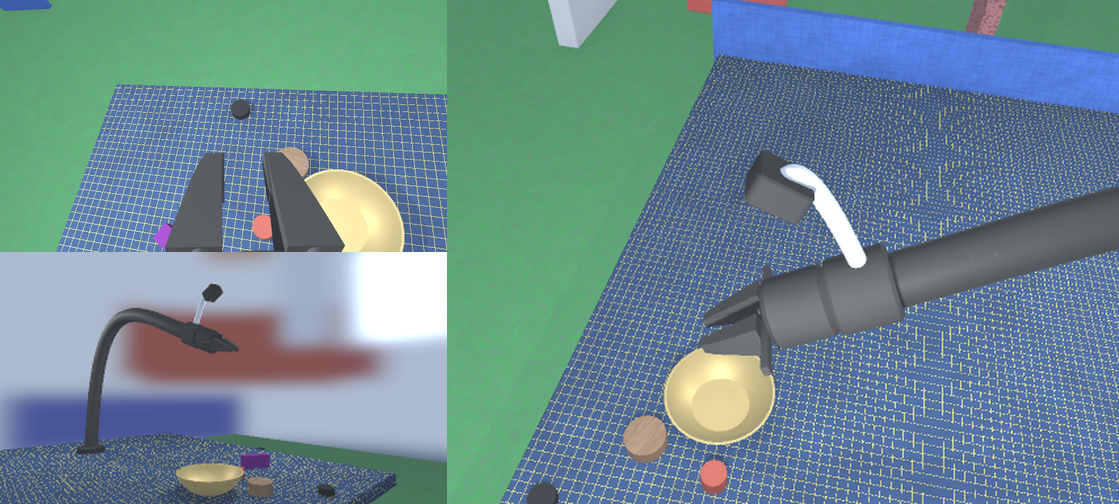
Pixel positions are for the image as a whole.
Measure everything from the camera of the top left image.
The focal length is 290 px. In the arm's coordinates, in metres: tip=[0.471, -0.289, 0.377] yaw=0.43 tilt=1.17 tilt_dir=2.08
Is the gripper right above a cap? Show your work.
Cap: pixel (263, 227)
Where the gripper would land if it went straight down: (270, 226)
Gap right in the picture ≈ -0.011 m
Gap up in the picture ≈ -0.002 m
Picture right, in the arm's axes = (cos(yaw), sin(yaw)) = (cos(0.43), sin(0.43)) = (0.909, 0.417)
Picture up, in the arm's axes = (-sin(yaw), cos(yaw)) = (-0.417, 0.909)
Move = gap right * picture right + gap up * picture up = -0.011 * (0.909, 0.417) + (-0.002) * (-0.417, 0.909) = (-0.009, -0.006) m
Goal = tip + move = (0.471, -0.289) + (-0.009, -0.006) = (0.462, -0.295) m
Length of the move = sqrt((-0.009)^2 + (-0.006)^2) = 0.011 m
Lined up (within 0.02 m)? 0.011 < 0.02, so yes
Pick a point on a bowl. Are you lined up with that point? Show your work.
Bowl: pixel (358, 210)
Where the gripper would land if it went straight down: (270, 226)
Gap right in the picture ≈ 0.120 m
Gap up in the picture ≈ 0.017 m
Picture right, in the arm's axes = (cos(yaw), sin(yaw)) = (cos(0.43), sin(0.43)) = (0.909, 0.417)
Picture up, in the arm's axes = (-sin(yaw), cos(yaw)) = (-0.417, 0.909)
Move = gap right * picture right + gap up * picture up = 0.120 * (0.909, 0.417) + 0.017 * (-0.417, 0.909) = (0.102, 0.065) m
Goal = tip + move = (0.471, -0.289) + (0.102, 0.065) = (0.573, -0.224) m
Length of the move = sqrt(0.102^2 + 0.065^2) = 0.121 m
Lined up (within 0.02 m)? 0.121 >= 0.02, so no
